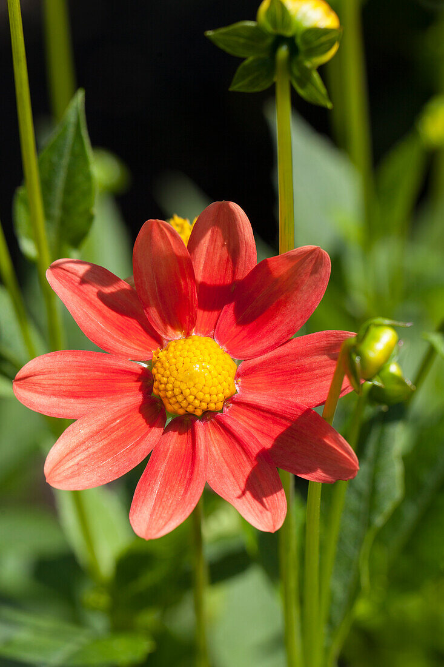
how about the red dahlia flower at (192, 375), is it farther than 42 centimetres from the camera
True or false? false
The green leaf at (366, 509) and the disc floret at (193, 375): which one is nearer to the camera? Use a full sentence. Comparing the green leaf at (366, 509) with the disc floret at (193, 375), the nearer to the camera is the disc floret.
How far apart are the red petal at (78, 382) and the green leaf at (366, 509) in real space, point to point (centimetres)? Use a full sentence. Taking depth into account, the red petal at (78, 382) and the green leaf at (366, 509) are 9.5 centimetres apart.
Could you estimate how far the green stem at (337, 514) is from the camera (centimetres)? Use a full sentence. The range from the camera to the green stem at (337, 514) is 24.7 centimetres.
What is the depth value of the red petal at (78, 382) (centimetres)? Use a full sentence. The depth at the red petal at (78, 382) is 23.6 centimetres.
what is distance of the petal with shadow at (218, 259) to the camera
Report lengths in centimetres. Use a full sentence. The distance from the camera to the petal with shadow at (218, 259) is 24.6 centimetres.
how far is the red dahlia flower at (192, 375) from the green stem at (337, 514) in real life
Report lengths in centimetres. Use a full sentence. Measured in 3D, the distance from the green stem at (337, 514) to the red dahlia flower at (192, 375) is 4.7 centimetres.
